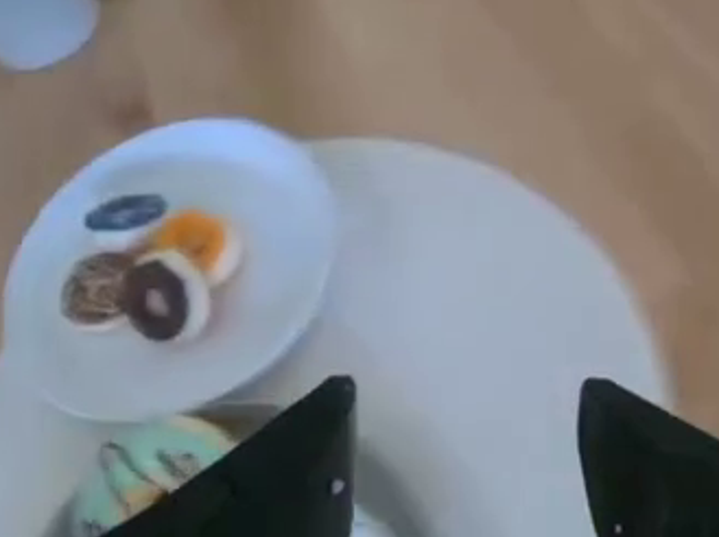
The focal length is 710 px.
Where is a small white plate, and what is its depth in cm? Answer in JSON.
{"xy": [224, 166], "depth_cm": 44.0}
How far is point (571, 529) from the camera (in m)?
0.309
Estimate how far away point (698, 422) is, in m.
0.322
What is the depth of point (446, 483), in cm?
32.9
